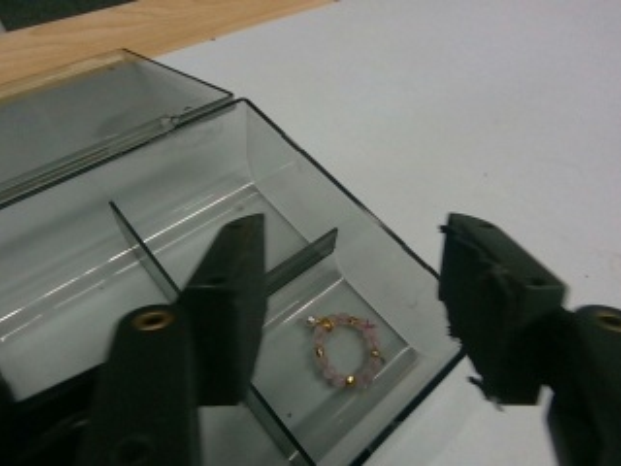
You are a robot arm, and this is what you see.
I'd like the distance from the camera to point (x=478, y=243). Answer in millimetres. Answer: 86 millimetres
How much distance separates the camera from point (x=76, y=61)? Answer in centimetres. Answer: 26 centimetres
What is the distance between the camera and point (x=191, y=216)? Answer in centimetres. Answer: 18 centimetres
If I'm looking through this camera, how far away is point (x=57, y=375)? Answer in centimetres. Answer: 14 centimetres
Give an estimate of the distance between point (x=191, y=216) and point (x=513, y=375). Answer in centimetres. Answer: 14 centimetres
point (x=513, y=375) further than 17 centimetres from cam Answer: no
